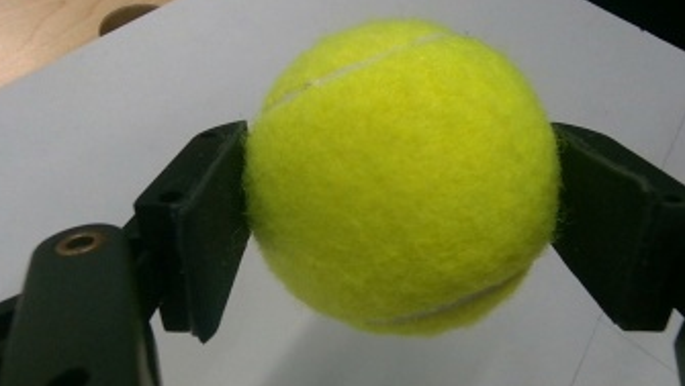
the fuzzy yellow-green tennis ball at (403, 172) z distance from camera: 3 inches
the spot at (518, 268) camera depth: 4 inches
straight-line distance the spot at (450, 74) to the spot at (15, 268): 8 inches
the spot at (638, 141) ↔ the fuzzy yellow-green tennis ball at (403, 172) distance: 10 inches
viewer distance to the spot at (15, 268): 7 inches
